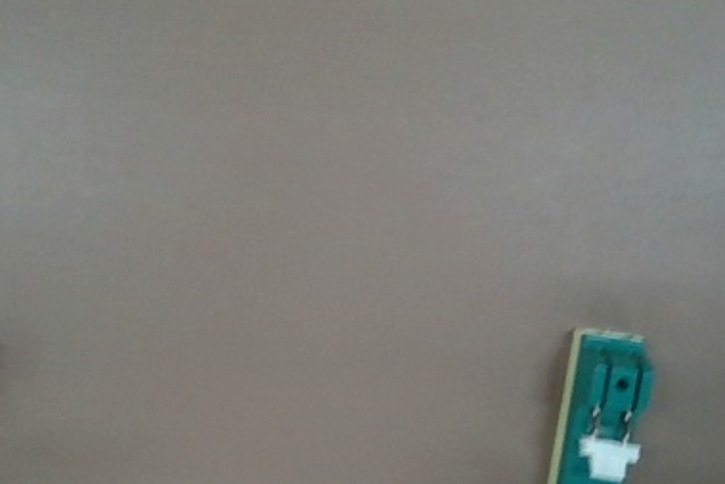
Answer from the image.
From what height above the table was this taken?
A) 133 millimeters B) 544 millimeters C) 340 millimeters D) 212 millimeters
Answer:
B
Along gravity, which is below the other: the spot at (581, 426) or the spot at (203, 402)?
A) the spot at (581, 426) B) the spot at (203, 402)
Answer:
B
